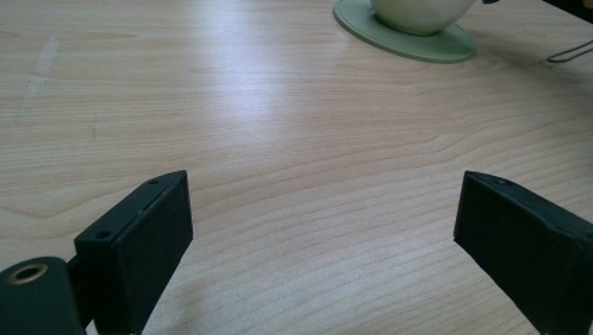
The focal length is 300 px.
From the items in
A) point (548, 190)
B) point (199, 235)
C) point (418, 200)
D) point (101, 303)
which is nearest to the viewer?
point (101, 303)

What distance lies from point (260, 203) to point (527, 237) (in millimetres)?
105

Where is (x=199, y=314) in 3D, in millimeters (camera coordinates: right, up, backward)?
(-35, -54, -110)

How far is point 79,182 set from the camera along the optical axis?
138 mm

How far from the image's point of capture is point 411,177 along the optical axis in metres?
0.18

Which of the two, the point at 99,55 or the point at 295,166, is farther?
the point at 99,55

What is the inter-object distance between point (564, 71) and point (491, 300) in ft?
1.09

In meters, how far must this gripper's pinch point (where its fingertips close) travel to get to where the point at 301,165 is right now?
0.06

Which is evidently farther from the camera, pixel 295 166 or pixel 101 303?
pixel 295 166

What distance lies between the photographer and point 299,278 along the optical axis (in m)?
0.13

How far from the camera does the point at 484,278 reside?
0.14 meters

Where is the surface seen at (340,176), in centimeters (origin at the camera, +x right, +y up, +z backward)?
(2.4, -0.5, -16.8)

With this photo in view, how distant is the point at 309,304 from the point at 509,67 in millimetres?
331

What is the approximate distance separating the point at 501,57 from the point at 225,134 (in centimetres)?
32.0

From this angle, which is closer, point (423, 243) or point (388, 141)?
point (423, 243)

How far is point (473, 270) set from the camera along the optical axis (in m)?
0.14

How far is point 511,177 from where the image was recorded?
7.60 inches

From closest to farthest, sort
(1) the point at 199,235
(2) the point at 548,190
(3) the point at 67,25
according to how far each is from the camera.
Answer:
(1) the point at 199,235 → (2) the point at 548,190 → (3) the point at 67,25

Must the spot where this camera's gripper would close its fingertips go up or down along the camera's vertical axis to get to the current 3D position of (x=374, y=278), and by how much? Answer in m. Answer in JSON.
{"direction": "down", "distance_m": 0.041}

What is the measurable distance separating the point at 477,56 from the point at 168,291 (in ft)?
1.16

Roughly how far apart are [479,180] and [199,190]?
0.380ft

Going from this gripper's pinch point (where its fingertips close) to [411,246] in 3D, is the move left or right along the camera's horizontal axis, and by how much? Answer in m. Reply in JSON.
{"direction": "right", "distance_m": 0.046}

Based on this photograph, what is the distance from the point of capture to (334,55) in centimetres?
26.4

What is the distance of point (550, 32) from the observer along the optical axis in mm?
422

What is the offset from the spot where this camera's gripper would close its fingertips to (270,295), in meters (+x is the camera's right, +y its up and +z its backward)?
(-0.020, -0.043, -0.005)

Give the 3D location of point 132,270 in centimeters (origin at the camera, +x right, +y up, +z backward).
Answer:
(-3.6, -2.2, -6.5)

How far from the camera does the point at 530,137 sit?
22.9 centimetres
